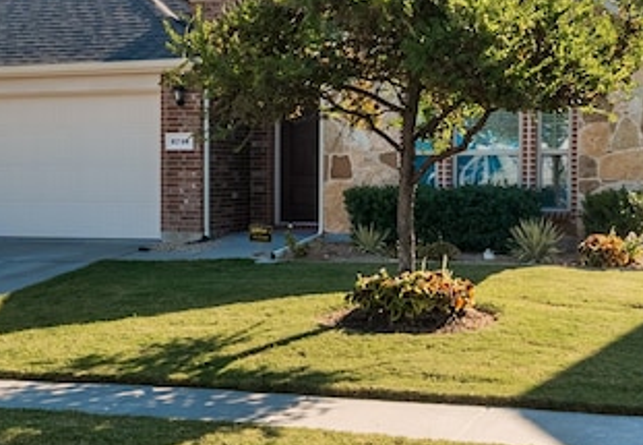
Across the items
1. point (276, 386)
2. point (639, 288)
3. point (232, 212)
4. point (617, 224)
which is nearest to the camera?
point (276, 386)

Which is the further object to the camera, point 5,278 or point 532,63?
point 5,278

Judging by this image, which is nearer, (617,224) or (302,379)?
(302,379)

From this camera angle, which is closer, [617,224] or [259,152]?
[617,224]

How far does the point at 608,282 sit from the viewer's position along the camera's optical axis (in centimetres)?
1180

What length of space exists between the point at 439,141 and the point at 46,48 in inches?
329

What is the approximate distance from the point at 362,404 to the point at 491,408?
0.91 meters

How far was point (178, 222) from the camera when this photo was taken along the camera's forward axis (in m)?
15.9

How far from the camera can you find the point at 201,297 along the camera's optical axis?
11.5 metres

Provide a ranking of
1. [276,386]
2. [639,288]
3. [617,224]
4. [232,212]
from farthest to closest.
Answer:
[232,212], [617,224], [639,288], [276,386]

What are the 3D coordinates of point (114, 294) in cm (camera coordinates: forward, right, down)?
(1179, -240, 84)

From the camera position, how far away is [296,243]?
14.6 meters

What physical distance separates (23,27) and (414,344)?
11563 millimetres

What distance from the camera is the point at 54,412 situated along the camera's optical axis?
24.2 feet

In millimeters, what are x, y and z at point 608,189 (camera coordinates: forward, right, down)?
(14319, 4007, -470)

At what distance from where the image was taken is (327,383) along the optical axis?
26.0 feet

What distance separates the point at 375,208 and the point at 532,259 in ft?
7.61

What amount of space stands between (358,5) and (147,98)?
831 centimetres

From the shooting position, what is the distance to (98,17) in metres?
17.4

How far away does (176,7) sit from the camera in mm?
17556

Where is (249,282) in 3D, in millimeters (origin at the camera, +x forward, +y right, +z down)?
(12192, -869, 713)

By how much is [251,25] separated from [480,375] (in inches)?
147

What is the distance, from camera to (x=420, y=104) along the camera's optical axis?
10.1m
